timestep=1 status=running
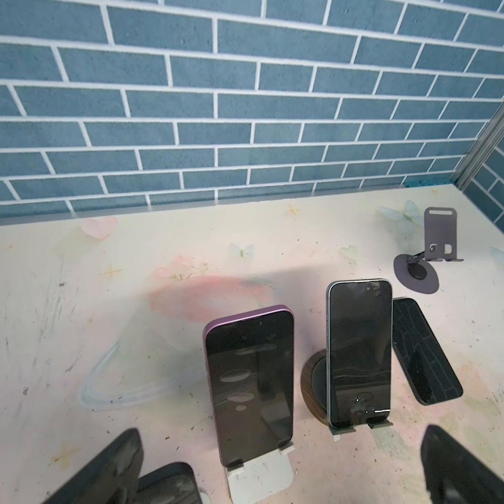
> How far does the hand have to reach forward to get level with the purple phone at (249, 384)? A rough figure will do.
10 centimeters
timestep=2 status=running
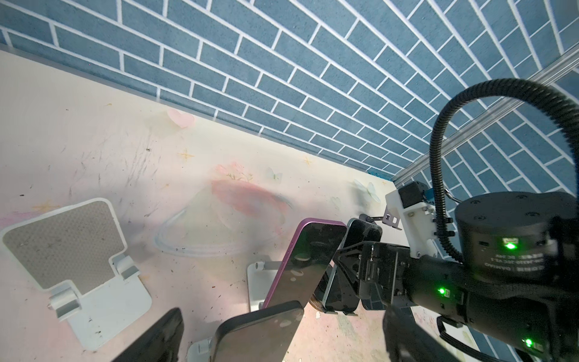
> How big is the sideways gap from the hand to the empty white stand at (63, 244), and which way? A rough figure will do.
Left: 18 centimeters
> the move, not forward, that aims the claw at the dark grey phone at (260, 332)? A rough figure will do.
Left: 2 centimeters; down: 6 centimeters
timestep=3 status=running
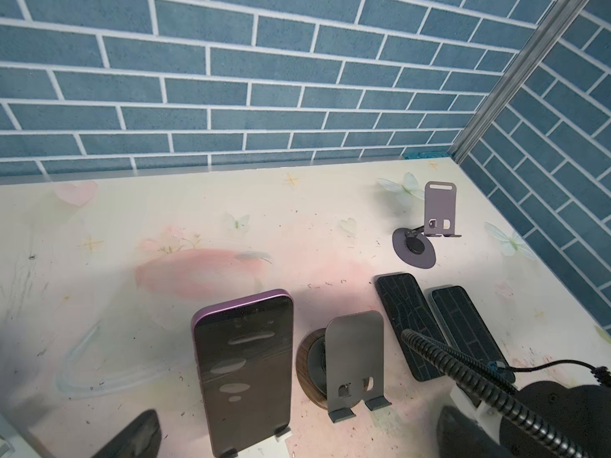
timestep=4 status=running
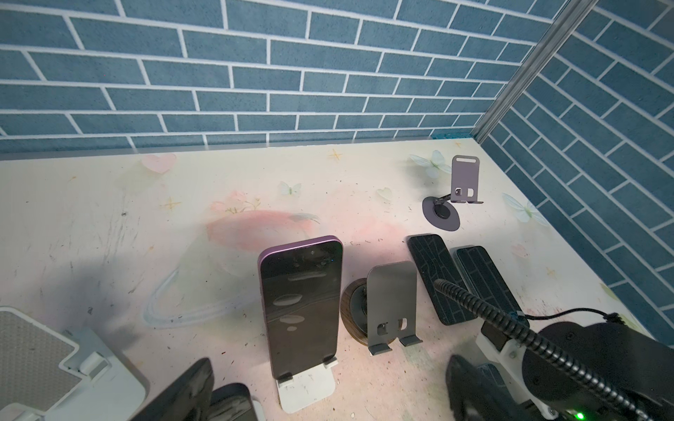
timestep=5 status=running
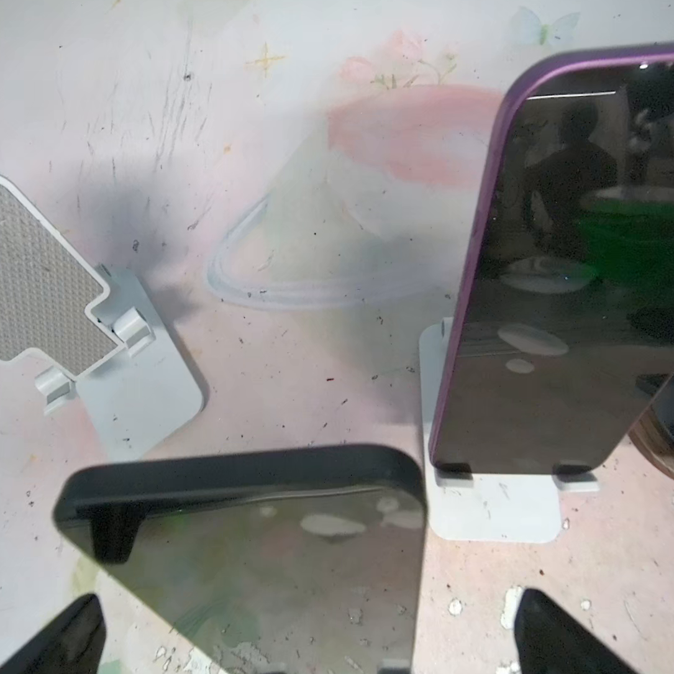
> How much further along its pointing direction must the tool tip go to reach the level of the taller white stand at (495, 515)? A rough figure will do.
9 centimeters
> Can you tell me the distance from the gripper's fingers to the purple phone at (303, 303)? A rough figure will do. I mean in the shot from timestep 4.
11 centimeters
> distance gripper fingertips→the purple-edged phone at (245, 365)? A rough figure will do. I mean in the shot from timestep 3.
12 centimeters
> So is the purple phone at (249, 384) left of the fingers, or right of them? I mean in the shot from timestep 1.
Left
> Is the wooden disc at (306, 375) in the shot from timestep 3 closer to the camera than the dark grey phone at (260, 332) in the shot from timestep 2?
No
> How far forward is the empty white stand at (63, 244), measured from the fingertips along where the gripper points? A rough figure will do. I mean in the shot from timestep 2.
7 centimeters
